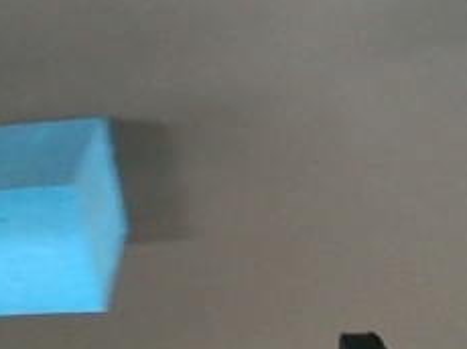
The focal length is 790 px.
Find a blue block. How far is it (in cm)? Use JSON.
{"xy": [27, 203], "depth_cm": 28.5}
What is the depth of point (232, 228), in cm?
36.4
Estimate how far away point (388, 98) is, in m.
0.331
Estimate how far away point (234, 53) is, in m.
0.330
